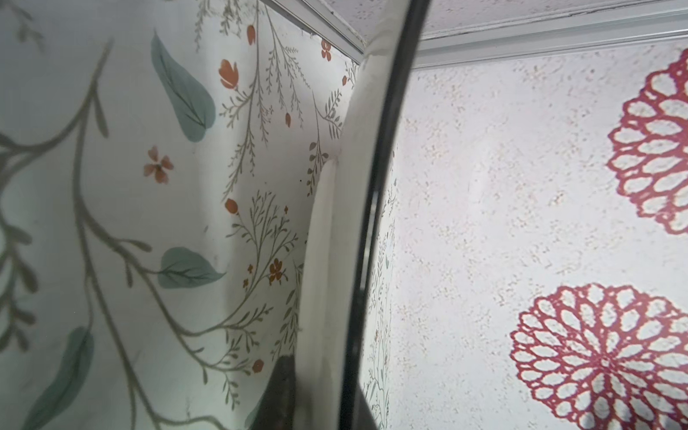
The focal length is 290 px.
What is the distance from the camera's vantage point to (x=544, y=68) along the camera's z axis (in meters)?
0.39

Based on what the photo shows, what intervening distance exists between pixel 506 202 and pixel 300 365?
0.43m

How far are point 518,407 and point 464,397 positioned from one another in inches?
2.96

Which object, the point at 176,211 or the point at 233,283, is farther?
the point at 233,283

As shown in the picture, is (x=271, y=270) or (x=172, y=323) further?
(x=271, y=270)

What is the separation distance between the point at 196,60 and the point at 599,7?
16.96 inches

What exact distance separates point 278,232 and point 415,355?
46.0 centimetres

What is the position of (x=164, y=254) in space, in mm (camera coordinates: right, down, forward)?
(-64, 13, 97)

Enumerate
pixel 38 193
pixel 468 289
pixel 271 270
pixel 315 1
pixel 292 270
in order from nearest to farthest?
1. pixel 38 193
2. pixel 271 270
3. pixel 292 270
4. pixel 315 1
5. pixel 468 289

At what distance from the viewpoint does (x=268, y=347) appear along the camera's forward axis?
6.41 inches

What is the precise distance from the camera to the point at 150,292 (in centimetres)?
9.3

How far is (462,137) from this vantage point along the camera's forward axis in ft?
1.43

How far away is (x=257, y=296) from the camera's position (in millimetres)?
149

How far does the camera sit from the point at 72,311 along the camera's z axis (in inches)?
2.86

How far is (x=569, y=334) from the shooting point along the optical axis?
44.2cm

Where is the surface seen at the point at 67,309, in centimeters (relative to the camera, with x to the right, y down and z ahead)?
(-7.5, 2.4, 7.2)

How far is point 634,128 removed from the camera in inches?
14.71

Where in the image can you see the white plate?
(335, 263)
